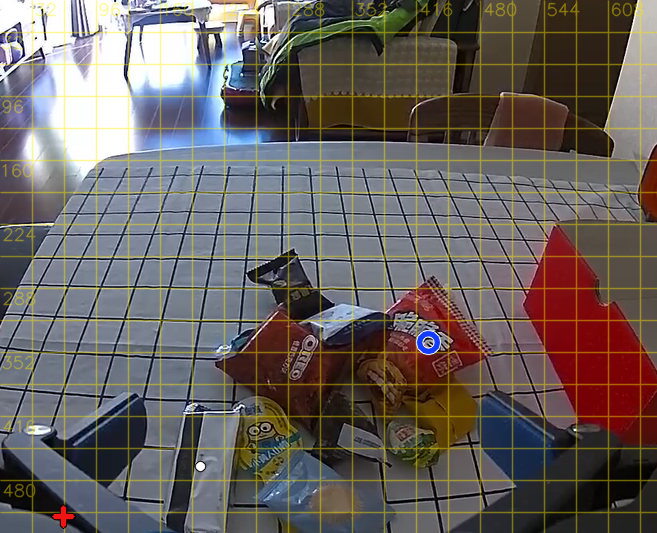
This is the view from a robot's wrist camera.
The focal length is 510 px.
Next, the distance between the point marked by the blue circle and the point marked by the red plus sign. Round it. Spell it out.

Thirty-seven centimetres.

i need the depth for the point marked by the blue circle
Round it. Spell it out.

Forty-one centimetres.

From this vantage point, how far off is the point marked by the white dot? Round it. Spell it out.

Thirty-three centimetres.

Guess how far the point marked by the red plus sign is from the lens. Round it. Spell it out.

Seven centimetres.

